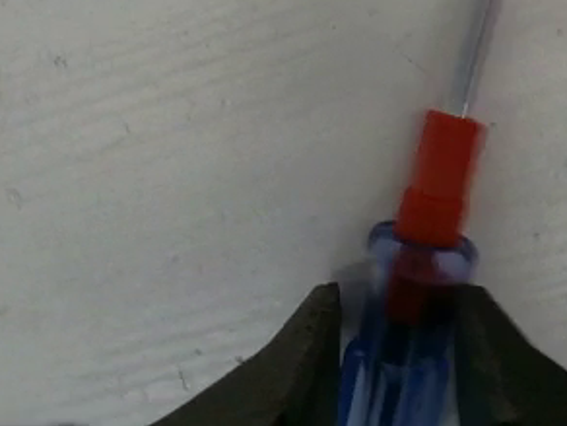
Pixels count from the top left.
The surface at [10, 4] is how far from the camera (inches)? 6.0 inches
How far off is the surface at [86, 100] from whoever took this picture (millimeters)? 154 millimeters
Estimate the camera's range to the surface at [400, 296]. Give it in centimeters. 14.7 centimeters
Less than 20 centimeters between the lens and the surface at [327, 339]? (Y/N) Y
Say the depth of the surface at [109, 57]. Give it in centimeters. 15.1 centimeters
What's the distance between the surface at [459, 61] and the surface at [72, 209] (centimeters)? 8.1 centimeters
